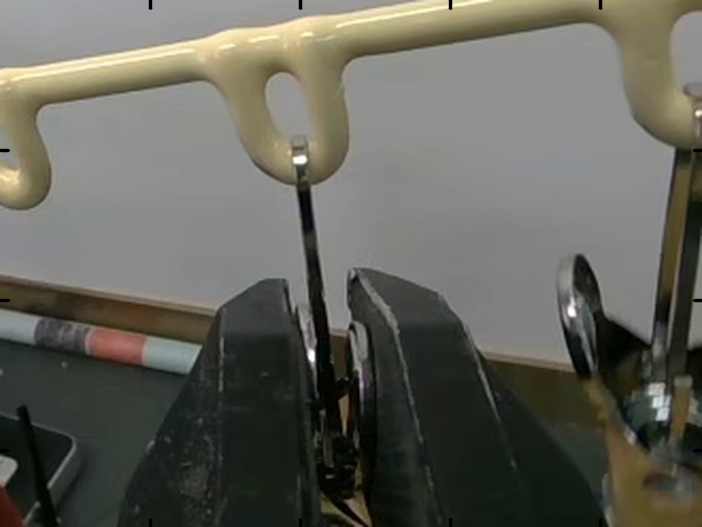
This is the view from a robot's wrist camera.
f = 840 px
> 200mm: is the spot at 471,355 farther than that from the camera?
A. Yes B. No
B
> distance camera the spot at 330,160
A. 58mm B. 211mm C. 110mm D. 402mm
C
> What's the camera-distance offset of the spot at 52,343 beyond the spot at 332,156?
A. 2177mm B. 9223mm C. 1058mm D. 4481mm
C
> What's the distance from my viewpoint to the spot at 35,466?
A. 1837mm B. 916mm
B
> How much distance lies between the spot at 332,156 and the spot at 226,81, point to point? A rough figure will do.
17mm
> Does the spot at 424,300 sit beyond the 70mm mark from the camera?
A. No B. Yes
B
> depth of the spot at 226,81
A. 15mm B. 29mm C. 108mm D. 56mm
C
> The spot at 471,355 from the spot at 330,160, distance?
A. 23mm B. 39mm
B
